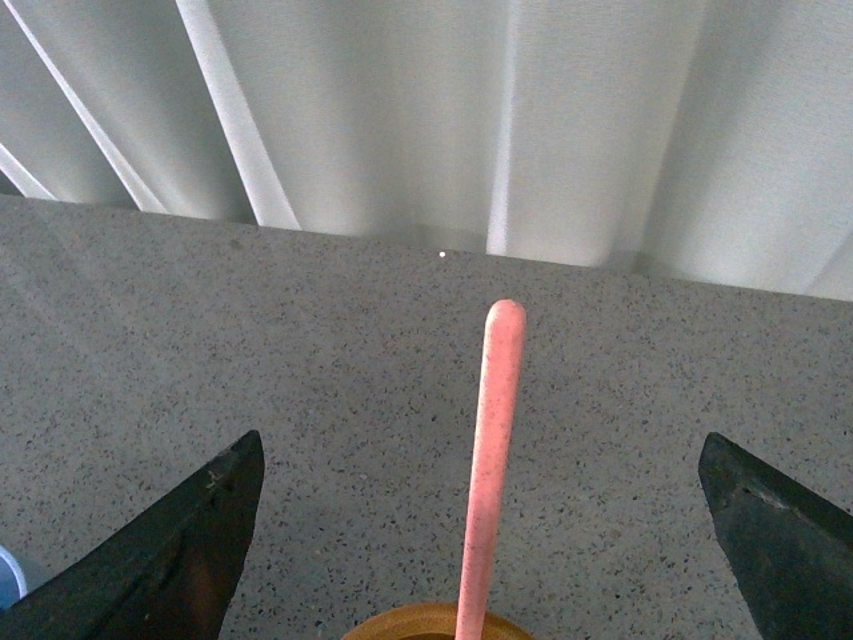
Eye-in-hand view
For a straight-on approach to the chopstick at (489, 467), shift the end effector 1 centimeter to the right and 1 centimeter down.
